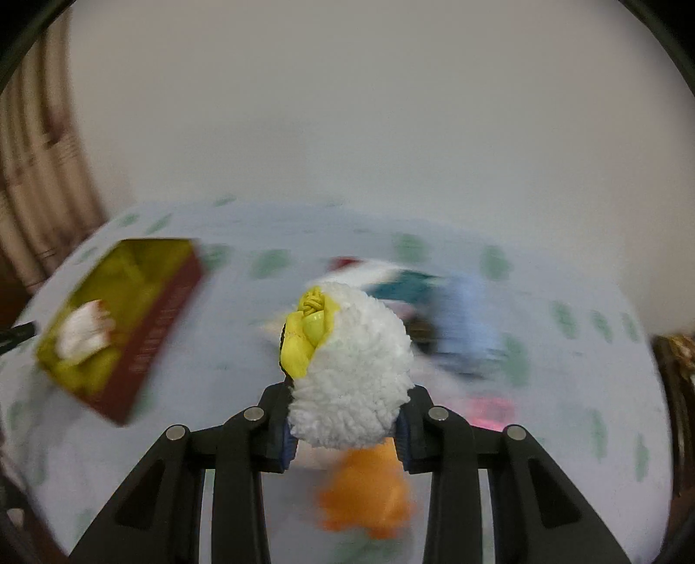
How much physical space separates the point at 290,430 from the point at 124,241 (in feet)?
1.352

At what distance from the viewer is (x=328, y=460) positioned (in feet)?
0.568

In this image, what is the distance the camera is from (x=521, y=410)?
0.647 ft

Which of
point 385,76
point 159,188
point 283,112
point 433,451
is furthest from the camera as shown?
point 159,188

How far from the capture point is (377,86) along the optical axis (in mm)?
283

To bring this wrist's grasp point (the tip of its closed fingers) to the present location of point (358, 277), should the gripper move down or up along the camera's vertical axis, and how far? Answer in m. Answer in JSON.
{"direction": "up", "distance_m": 0.052}

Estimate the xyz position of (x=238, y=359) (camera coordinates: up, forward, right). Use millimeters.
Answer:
(-61, 236, -103)

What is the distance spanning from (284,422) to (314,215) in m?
0.368

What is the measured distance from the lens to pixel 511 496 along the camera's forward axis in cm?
4.5

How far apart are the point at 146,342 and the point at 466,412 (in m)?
0.307

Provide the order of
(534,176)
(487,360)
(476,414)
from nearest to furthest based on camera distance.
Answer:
(476,414)
(487,360)
(534,176)

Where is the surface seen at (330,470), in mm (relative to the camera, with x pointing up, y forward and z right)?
(-133, 170, -12)

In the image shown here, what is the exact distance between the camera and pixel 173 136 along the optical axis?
384 mm

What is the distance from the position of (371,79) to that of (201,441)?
40.8 centimetres

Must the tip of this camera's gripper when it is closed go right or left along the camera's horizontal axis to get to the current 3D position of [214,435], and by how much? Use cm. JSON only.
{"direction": "left", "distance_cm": 4.3}

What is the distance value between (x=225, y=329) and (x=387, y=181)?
30.6cm

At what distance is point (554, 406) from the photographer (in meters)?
0.195

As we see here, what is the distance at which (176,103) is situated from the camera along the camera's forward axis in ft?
1.091

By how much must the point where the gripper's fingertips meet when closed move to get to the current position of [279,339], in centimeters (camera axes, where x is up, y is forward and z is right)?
(-0.8, 12.5, -6.7)

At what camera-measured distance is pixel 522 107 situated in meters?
0.238

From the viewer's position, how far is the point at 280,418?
7.9cm

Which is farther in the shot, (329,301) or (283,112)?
(283,112)

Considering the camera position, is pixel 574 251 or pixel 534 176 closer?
pixel 534 176

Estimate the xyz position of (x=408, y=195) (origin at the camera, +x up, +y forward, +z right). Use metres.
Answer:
(0.152, 0.385, 0.096)

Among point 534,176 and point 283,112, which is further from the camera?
point 283,112

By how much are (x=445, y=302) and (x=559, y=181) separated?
11.39 inches

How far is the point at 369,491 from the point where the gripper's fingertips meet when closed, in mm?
84
